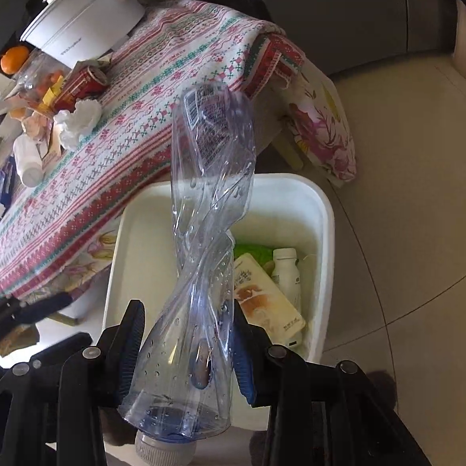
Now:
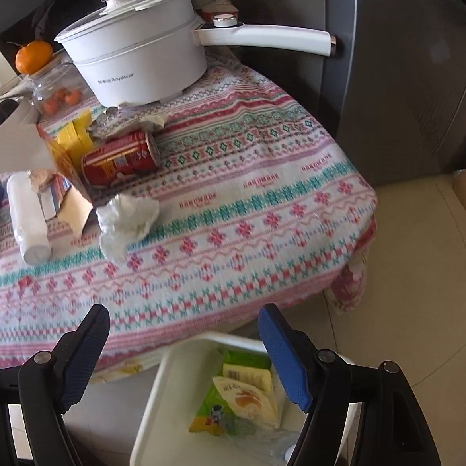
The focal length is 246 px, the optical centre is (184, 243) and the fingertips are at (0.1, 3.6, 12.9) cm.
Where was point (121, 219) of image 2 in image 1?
[70, 118]
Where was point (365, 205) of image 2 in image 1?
[249, 28]
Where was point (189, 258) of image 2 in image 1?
[120, 126]
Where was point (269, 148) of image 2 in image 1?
[181, 38]
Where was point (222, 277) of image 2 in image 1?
[138, 124]
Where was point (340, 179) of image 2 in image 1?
[230, 26]
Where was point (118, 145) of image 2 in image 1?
[72, 82]
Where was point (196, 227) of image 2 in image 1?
[126, 106]
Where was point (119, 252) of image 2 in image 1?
[75, 142]
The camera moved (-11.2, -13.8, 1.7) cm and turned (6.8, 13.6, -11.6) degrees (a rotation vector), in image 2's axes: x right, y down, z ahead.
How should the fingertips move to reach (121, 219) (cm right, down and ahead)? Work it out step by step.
Match in image 1: (70, 118)
Lens distortion: too large to triangulate
Depth ≈ 21.4 cm
Right of the camera ≈ -5.7 cm
Down from the camera ≈ -2.1 cm
From the fingertips = (right, down, depth) - fingertips = (-5.7, -2.1, 21.4) - (0.1, 3.6, 12.9) = (-5.8, -5.7, 8.5) cm
Between the fingers? no
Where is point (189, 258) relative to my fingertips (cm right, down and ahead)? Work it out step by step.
Match in image 1: (120, 126)
Lens distortion: too large to triangulate
Depth ≈ 23.0 cm
Right of the camera = (x - centre x) · depth / focal length = (189 - 184) · 23.0 / 246 = 0.5 cm
Down from the camera = (y - centre y) · depth / focal length = (258 - 243) · 23.0 / 246 = 1.4 cm
From the fingertips = (right, down, depth) - fingertips = (0.5, 1.4, 23.0) - (0.1, 3.6, 12.9) = (0.4, -2.2, 10.1) cm
Between the fingers? no
